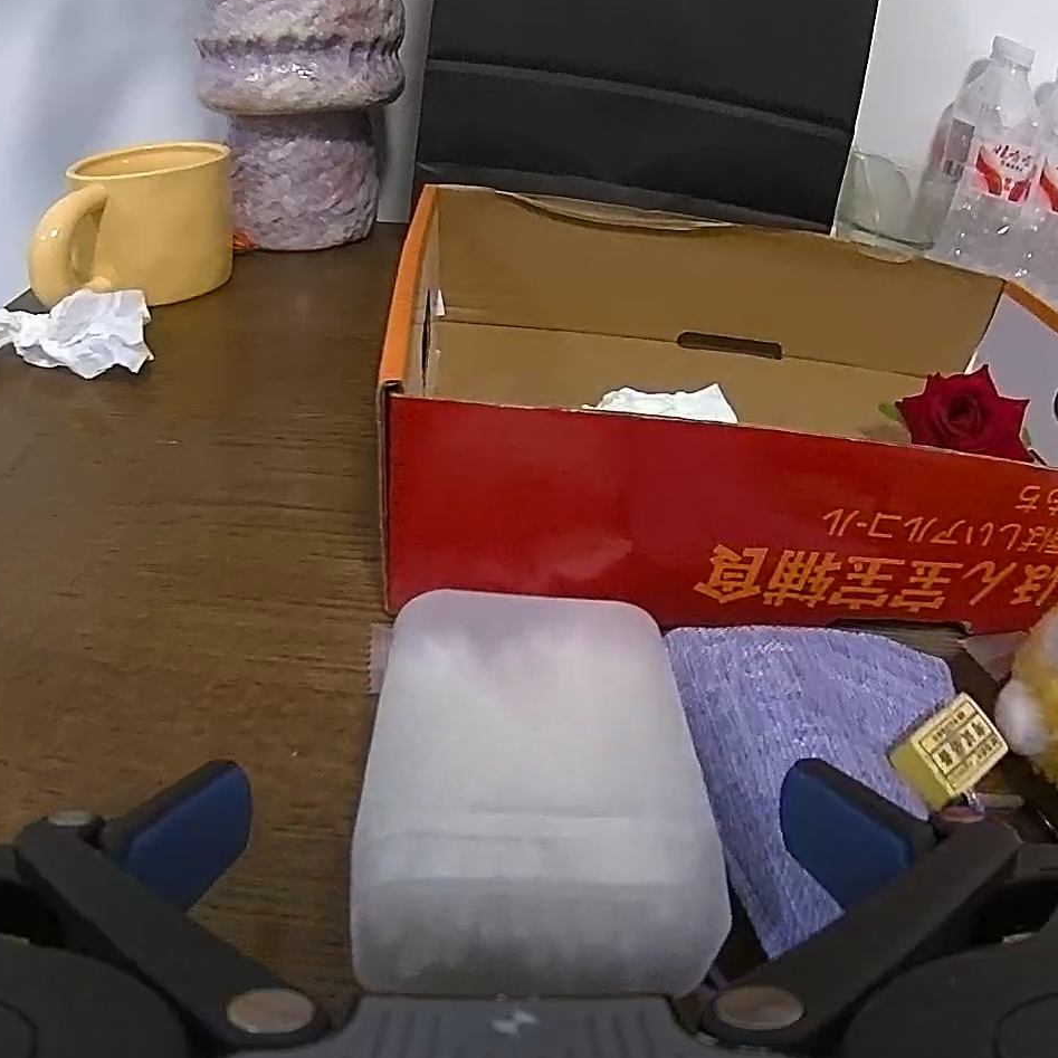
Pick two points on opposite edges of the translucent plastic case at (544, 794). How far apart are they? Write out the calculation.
Actual size ≈ 6.3 cm
Opposite edges: (362, 791), (709, 798)
Size in pixels = √((709 - 362)² + (798 - 791)²) = 347 px
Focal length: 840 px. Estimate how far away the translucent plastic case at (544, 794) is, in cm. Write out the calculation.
Distance from the camera = focal length × actual size / size in pixels = 840 × 6.3 / 347 = 15.3 cm
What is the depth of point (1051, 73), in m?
0.466
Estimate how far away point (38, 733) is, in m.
0.187
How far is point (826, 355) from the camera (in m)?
0.424
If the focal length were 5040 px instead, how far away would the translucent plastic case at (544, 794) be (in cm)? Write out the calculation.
Distance from the camera = focal length × actual size / size in pixels = 5040 × 6.3 / 347 = 91.5 cm
